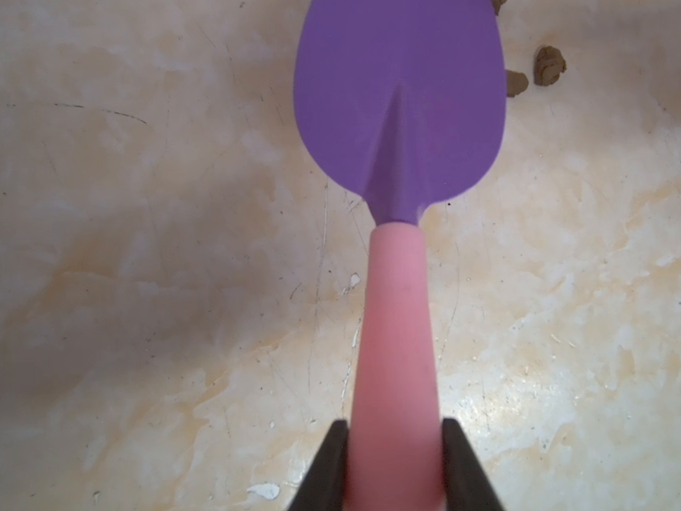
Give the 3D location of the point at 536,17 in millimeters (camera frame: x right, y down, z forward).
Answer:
(140, -160, 219)

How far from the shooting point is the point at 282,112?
0.21 meters

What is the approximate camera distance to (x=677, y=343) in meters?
0.20

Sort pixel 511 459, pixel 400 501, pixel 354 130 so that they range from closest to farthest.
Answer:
pixel 400 501
pixel 354 130
pixel 511 459

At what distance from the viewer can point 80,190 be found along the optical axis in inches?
8.28

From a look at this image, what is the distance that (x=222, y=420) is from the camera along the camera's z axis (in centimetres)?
20.3

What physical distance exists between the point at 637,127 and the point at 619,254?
91 millimetres

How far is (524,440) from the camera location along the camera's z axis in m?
0.20

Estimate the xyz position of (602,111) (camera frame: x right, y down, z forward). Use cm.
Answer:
(18.9, -9.8, 21.5)

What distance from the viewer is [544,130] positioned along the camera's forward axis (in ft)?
0.70

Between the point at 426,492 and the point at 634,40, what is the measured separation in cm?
32.0

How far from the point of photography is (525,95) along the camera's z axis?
21.5cm

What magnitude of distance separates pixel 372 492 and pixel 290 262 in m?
0.15

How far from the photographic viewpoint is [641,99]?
0.708 feet

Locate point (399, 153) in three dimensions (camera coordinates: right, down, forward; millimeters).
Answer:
(20, -31, 108)

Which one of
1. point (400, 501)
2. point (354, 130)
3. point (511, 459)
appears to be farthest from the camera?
point (511, 459)

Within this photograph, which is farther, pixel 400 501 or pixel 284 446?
pixel 284 446

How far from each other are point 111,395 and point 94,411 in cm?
1.1

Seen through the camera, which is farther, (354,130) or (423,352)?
(354,130)

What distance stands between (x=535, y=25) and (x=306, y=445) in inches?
11.83

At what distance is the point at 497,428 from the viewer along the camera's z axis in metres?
0.20

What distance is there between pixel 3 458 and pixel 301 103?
229 mm

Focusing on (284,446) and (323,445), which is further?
(284,446)
